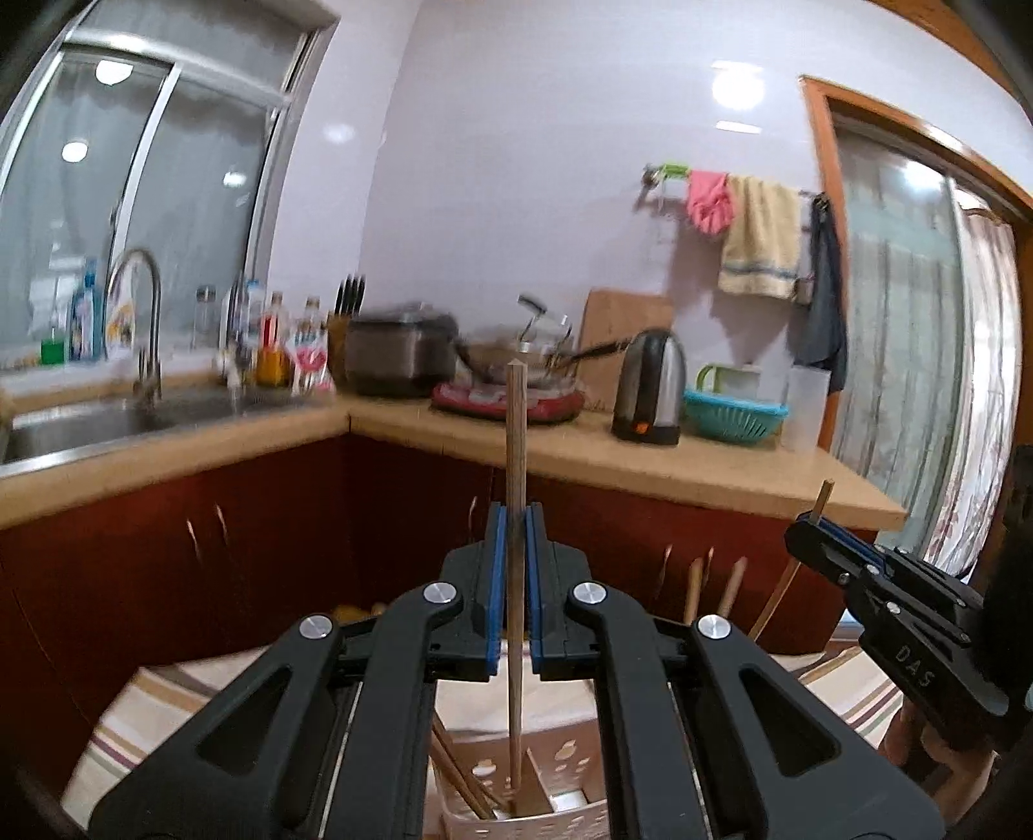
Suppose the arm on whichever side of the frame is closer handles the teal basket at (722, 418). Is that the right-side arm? Yes.
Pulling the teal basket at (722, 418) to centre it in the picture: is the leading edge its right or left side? Left.
